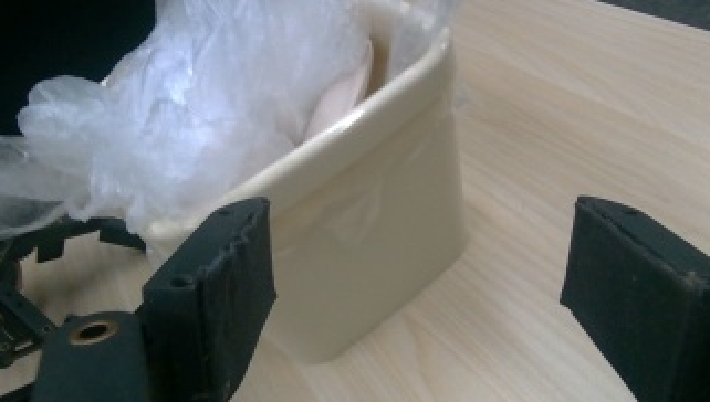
Q: What's the distance from my viewpoint to the bag at <215, 69> in centimeters? Roughly is fine.
A: That's 23 centimetres.
Q: Any idea how far pixel <394, 246> is from pixel <598, 127> in centimeters? Roughly is fine.
A: Somewhere around 20 centimetres.
Q: Looking at this photo, what's the depth of pixel <443, 350> in centimeters? Roughly is fine.
A: 27 centimetres or so.
Q: Pixel <461, 334>: less than 60 centimetres from camera?
A: yes
Q: Quick one: pixel <262, 34> or pixel <598, 127>, which is farther out from the camera?
A: Pixel <598, 127> is further.
Q: How far away does pixel <366, 294> sit from the point where this was shot in centimeters? Roughly is fine.
A: Roughly 27 centimetres.
